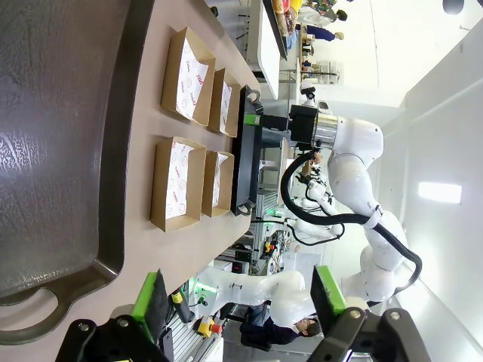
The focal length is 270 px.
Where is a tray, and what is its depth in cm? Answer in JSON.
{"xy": [71, 62], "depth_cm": 21.5}
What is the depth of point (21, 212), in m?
0.18
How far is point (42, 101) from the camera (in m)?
0.19
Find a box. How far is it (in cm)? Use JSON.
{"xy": [197, 156], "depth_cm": 51.5}
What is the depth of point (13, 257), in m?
0.17
